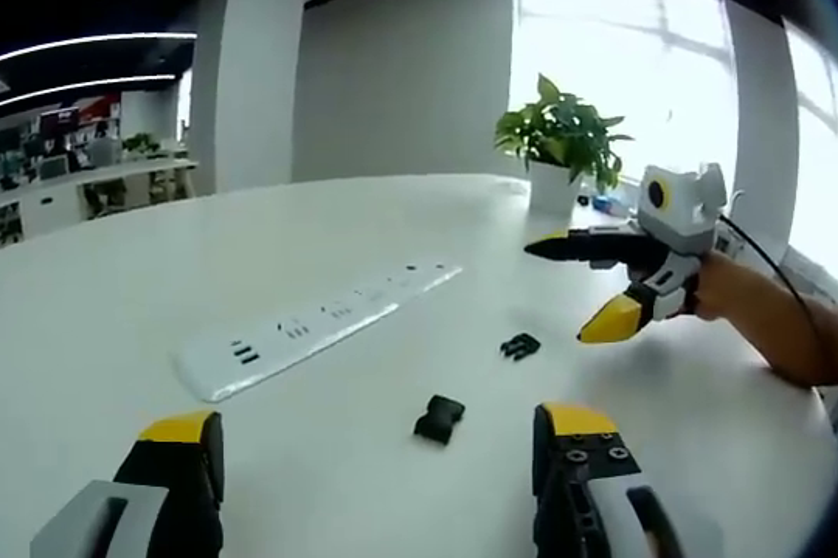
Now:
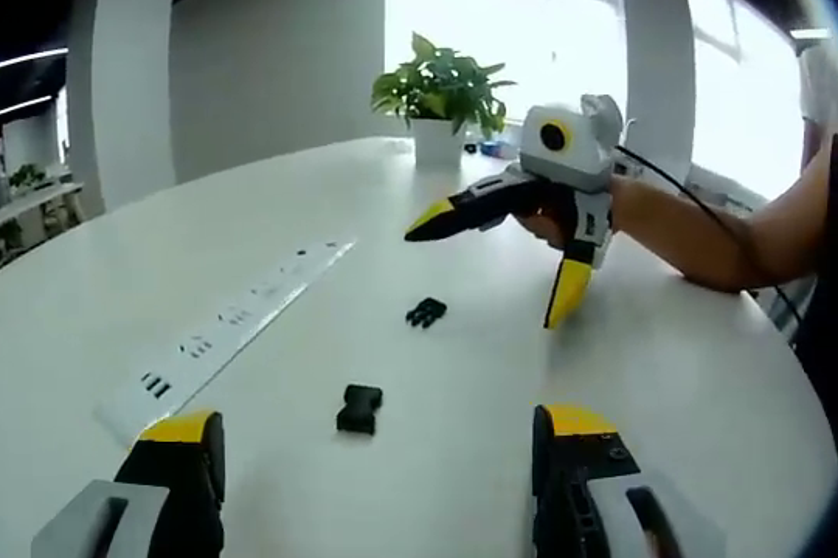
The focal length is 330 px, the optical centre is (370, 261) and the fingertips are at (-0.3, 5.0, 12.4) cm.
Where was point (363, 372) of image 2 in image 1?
[449, 386]
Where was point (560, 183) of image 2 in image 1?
[660, 241]
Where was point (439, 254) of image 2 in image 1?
[541, 297]
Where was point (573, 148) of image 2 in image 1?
[671, 206]
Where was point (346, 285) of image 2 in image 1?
[447, 307]
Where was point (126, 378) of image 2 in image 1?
[214, 340]
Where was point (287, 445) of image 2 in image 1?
[360, 437]
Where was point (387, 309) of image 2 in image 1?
[482, 336]
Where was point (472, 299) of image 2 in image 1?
[566, 343]
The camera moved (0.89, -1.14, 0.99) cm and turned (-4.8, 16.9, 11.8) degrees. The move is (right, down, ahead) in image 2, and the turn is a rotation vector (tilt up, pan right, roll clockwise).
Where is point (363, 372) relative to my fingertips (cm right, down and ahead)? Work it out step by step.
In image 1: (449, 386)
Lens distortion: too large to triangulate
Estimated depth ≈ 19.0 cm
Right of the camera ≈ -0.4 cm
Down from the camera ≈ 6.7 cm
From the fingertips = (right, down, depth) - fingertips = (-0.4, 6.7, 19.0) - (-0.3, 5.0, 12.4) = (-0.1, 1.7, 6.6) cm
Between the fingers? no
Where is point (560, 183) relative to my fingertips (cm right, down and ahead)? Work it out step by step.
In image 1: (660, 241)
Lens distortion: too large to triangulate
Estimated depth ≈ 24.0 cm
Right of the camera ≈ 16.1 cm
Down from the camera ≈ -6.6 cm
From the fingertips = (right, down, depth) - fingertips = (16.1, -6.6, 24.0) - (-0.3, 5.0, 12.4) = (16.4, -11.6, 11.6) cm
Between the fingers? no
